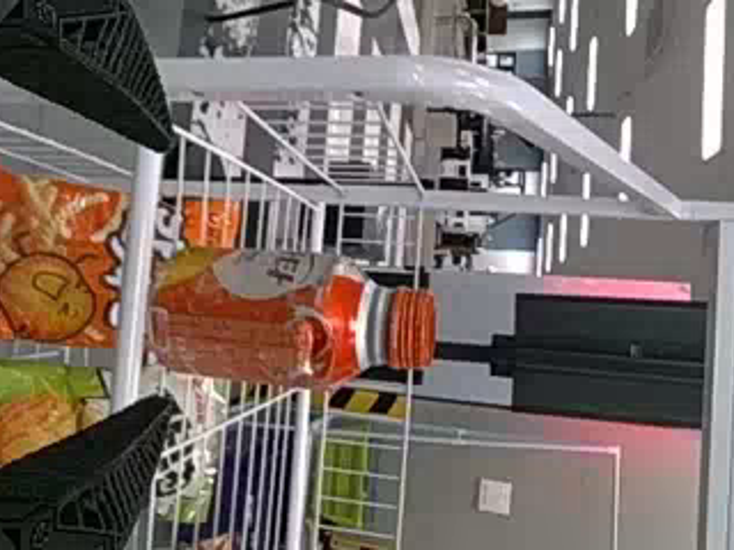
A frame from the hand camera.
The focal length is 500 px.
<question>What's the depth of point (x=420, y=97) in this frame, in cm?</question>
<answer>20.6</answer>
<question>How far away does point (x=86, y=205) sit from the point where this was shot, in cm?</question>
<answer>43.5</answer>
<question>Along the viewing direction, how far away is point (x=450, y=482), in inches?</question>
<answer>79.6</answer>
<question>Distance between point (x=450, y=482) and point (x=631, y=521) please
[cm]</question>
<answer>69.5</answer>
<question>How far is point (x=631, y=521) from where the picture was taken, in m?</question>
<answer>1.885</answer>
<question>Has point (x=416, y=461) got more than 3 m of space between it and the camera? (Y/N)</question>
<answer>N</answer>
